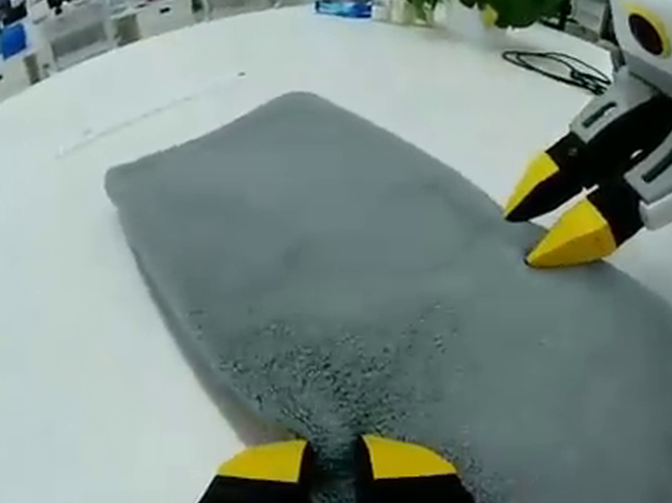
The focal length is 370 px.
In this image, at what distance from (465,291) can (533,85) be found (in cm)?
47.7

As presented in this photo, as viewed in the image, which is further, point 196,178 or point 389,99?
point 389,99

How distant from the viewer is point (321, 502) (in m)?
0.099

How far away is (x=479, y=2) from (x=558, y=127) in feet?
1.300

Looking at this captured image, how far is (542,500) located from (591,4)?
23.491 feet

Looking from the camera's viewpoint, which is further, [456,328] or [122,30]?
[122,30]

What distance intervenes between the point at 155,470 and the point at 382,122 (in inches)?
12.12

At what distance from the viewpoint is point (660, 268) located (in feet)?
0.635

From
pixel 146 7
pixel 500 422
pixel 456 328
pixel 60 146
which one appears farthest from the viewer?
pixel 146 7

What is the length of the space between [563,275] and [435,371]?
9.8 cm

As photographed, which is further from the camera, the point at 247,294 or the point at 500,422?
the point at 247,294

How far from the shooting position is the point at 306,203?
0.201 meters

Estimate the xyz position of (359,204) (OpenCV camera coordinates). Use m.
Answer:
(0.013, -0.025, 0.201)

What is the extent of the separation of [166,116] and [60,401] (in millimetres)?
303

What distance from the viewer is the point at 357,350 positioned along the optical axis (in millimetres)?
136

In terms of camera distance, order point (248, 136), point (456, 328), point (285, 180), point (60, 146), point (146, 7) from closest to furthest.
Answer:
point (456, 328) < point (285, 180) < point (248, 136) < point (60, 146) < point (146, 7)

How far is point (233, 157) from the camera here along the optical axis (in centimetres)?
23.3

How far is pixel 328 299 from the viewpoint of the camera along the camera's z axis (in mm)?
154

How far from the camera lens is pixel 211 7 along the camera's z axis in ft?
7.179

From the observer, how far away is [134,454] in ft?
0.379

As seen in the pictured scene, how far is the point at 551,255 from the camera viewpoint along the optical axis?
0.170m

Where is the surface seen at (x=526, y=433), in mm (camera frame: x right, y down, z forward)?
(69, 66, 111)

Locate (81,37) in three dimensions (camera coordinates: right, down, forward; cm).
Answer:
(-167.5, -141.7, 170.9)
